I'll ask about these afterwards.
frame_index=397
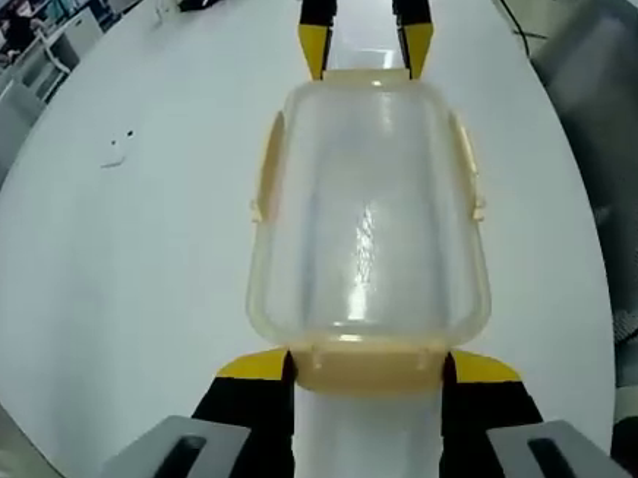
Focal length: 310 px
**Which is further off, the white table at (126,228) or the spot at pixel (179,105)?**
the spot at pixel (179,105)

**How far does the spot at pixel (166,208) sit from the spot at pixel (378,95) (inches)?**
approximately 9.8 inches

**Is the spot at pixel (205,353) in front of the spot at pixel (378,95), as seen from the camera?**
no

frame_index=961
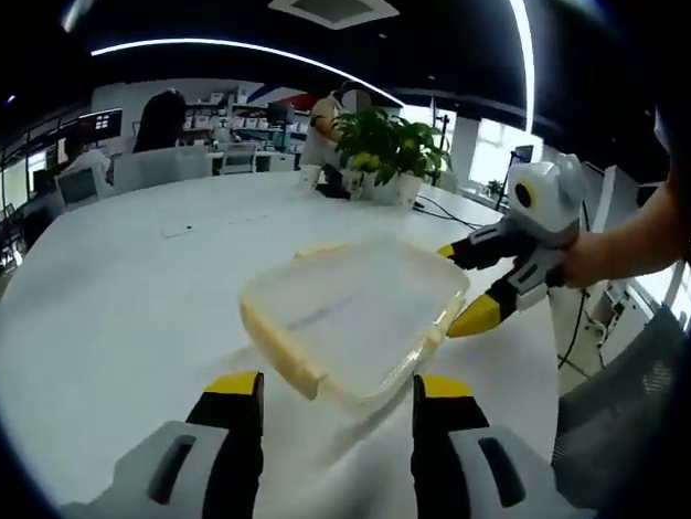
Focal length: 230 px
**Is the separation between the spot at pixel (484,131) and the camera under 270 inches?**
yes

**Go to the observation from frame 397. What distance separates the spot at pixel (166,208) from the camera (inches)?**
approximately 12.3 inches

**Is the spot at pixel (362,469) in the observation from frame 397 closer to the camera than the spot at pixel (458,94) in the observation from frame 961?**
yes

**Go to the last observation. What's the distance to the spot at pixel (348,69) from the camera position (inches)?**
approximately 164.6 inches

